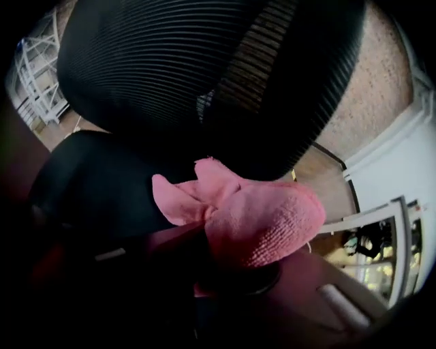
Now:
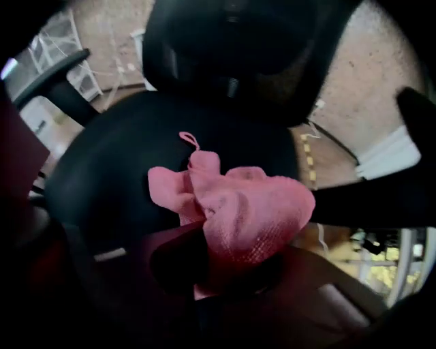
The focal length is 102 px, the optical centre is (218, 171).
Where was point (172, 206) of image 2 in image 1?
moved
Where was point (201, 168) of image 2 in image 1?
moved
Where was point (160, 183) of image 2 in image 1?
moved
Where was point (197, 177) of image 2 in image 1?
moved
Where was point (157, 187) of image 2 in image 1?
moved
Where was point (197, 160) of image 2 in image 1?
moved
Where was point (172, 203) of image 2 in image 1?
moved
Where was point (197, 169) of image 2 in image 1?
moved
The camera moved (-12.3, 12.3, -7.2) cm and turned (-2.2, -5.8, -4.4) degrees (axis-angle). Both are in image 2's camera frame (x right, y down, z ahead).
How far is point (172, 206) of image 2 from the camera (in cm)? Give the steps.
In image 1: it moved, so can't triangulate
Depth by eye ≈ 11.3 cm
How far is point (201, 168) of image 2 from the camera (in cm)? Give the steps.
In image 1: it moved, so can't triangulate
Depth by eye ≈ 12.6 cm
